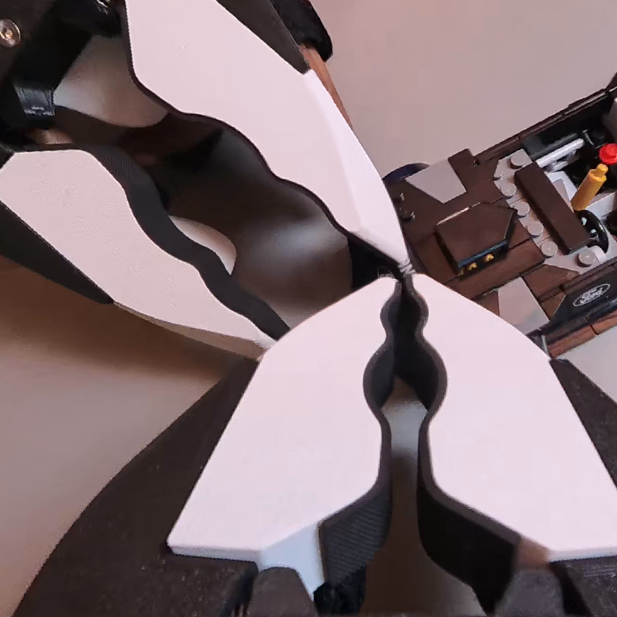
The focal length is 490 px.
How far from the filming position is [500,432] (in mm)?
75

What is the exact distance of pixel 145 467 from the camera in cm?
8.1

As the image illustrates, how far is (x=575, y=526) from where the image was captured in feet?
0.20

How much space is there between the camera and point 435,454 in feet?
0.24

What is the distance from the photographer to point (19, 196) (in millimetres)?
145

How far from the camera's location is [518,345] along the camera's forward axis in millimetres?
93

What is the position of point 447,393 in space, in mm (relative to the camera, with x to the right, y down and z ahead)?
(26, 15, 84)

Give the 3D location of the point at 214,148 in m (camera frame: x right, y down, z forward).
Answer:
(-0.036, -0.068, 0.224)

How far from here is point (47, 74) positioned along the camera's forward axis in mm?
144

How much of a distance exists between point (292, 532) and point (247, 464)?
0.01m

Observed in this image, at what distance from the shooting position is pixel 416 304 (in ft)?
0.37

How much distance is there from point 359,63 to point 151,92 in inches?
4.63

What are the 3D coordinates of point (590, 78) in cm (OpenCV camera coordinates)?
(11.3, -9.1, 17.8)

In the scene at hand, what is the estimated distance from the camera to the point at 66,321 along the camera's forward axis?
8.56 inches
